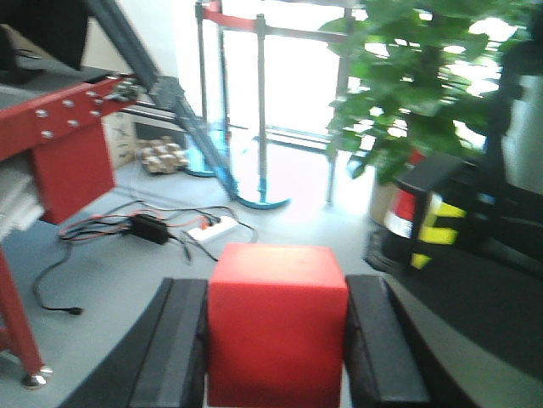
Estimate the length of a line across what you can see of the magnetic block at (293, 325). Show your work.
True size ≈ 3.1 cm
Opposite edges: (208, 324), (343, 326)
Size in the image = √((343 - 208)² + (326 - 324)²) = 135 px
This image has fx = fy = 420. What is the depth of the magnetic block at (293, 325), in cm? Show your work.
Depth = focal length × true size / size in the image = 420 × 3.1 / 135 = 9.6 cm
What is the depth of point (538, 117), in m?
1.003
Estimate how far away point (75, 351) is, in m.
1.319
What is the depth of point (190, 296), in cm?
9.7
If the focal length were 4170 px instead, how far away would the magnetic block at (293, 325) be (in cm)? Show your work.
Depth = focal length × true size / size in the image = 4170 × 3.1 / 135 = 95.8 cm
